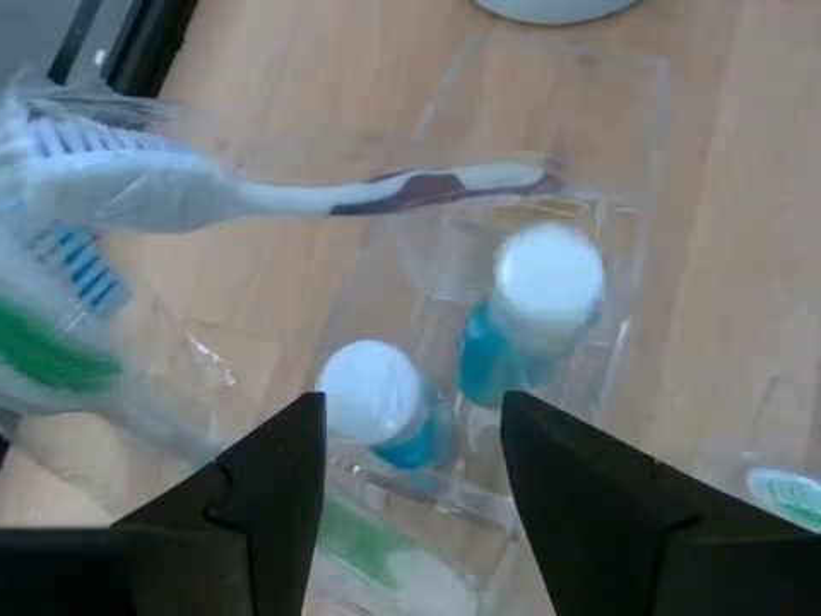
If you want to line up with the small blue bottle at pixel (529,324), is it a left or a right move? Right, that's it.
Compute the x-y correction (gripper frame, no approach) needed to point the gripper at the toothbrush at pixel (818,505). You'd move 4.9 in right and 2.1 in down.
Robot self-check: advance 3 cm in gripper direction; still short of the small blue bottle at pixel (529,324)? No
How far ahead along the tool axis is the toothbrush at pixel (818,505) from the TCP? I'd say 1.4 in.
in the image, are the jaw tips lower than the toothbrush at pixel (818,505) No.
